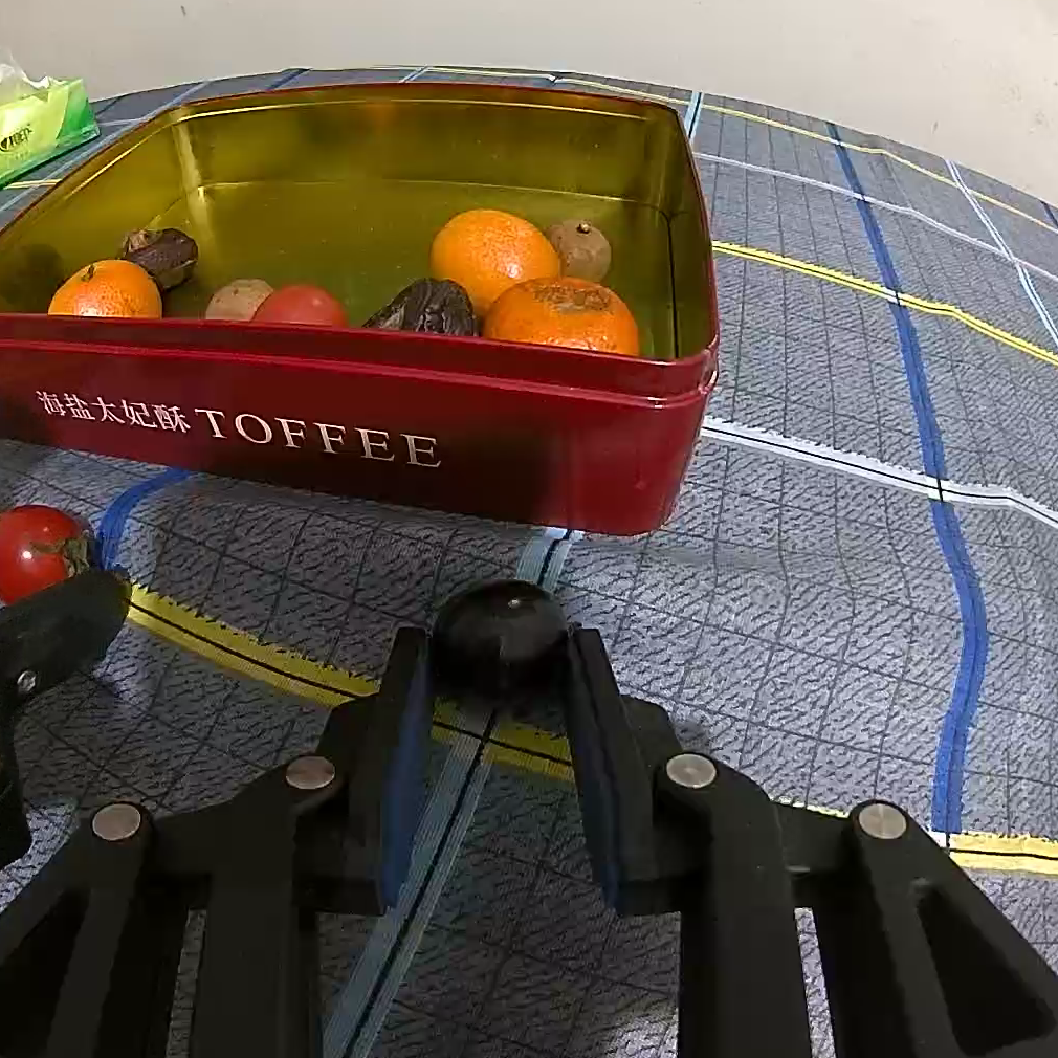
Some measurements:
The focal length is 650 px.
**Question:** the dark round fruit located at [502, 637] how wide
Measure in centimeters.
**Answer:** 2.4

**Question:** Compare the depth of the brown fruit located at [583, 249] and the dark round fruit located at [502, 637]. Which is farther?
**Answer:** brown fruit

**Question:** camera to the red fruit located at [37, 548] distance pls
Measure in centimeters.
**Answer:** 12.1

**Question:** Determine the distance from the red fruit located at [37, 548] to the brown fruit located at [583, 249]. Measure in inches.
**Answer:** 6.9

